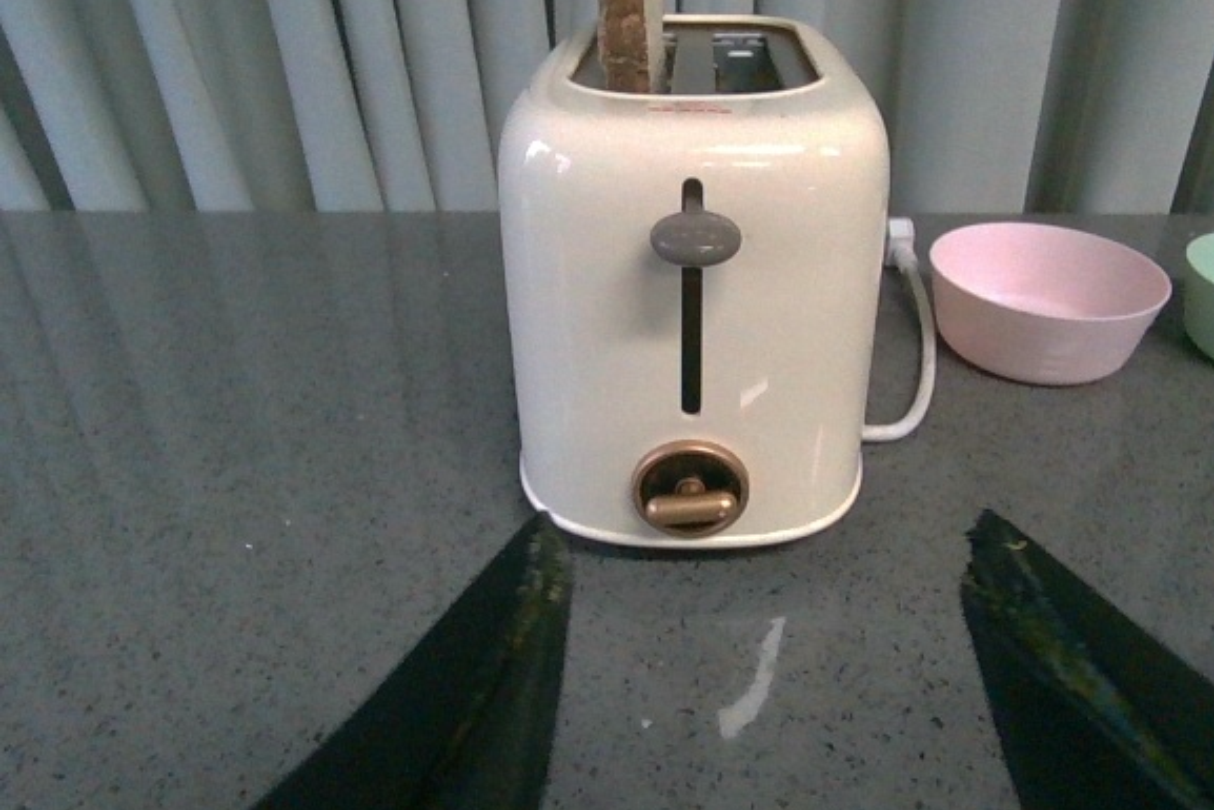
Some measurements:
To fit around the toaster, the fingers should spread 116mm.
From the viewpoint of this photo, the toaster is 217mm away.
